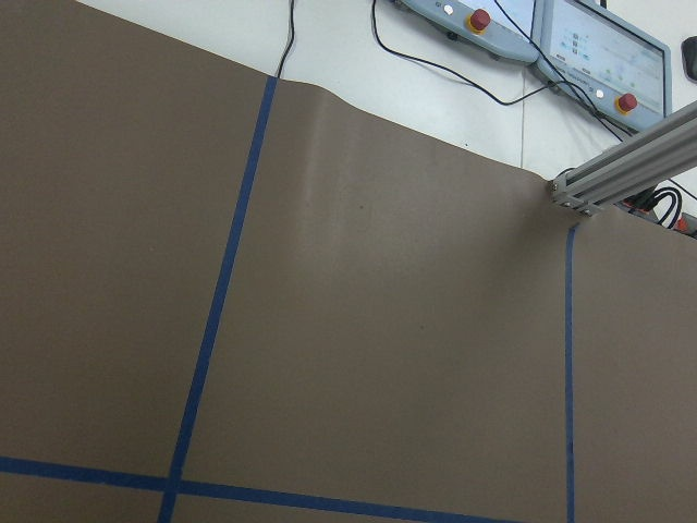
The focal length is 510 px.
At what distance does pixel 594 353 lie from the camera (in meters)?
0.596

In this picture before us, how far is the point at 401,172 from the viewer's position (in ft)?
1.835

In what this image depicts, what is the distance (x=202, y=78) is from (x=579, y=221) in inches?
18.87

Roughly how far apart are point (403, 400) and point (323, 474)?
0.335 feet

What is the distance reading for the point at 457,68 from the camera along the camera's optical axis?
788 mm

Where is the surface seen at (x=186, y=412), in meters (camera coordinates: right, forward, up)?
(-0.133, 0.414, -0.121)

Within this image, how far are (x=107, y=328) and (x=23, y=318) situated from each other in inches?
2.35

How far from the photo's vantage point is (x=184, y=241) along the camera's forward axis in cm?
45.0

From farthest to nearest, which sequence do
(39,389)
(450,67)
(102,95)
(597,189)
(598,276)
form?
(450,67), (598,276), (597,189), (102,95), (39,389)

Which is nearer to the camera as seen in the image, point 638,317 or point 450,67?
point 638,317

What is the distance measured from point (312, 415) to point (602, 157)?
0.425m

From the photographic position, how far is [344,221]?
0.516 metres

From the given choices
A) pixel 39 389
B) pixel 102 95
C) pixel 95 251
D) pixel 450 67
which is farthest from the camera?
pixel 450 67

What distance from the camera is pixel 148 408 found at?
0.404 meters

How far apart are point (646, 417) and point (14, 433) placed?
643 mm

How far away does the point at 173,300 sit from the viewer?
1.422 ft

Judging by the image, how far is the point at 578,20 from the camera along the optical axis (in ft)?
2.919

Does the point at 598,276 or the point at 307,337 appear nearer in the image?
the point at 307,337

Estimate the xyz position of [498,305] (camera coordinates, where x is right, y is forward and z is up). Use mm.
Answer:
(165, 562, -46)

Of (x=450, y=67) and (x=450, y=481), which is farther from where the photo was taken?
(x=450, y=67)

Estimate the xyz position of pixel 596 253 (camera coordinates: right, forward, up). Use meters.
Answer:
(0.313, 0.641, 0.014)

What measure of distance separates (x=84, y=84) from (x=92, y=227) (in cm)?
13.5

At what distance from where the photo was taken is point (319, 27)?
0.706 m
